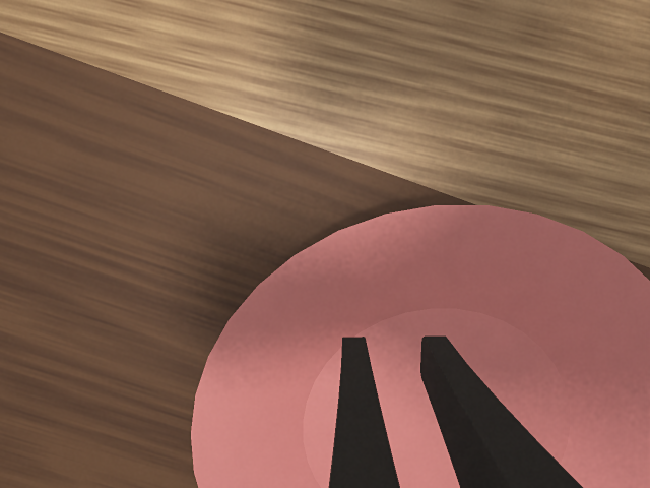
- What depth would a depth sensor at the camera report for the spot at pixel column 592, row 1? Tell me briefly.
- 133 mm.
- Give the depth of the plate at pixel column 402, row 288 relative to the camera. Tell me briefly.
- It's about 146 mm away.
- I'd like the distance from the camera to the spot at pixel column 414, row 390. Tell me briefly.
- Depth: 160 mm.
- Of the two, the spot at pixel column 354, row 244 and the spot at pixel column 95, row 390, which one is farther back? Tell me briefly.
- It's the spot at pixel column 95, row 390.
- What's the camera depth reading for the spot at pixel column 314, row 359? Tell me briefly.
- I'd say 156 mm.
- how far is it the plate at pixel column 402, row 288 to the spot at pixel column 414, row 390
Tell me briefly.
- Straight line: 42 mm.
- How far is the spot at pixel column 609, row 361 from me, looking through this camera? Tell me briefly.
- Roughly 149 mm.
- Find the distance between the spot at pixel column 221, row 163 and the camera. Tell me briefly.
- I'd estimate 146 mm.
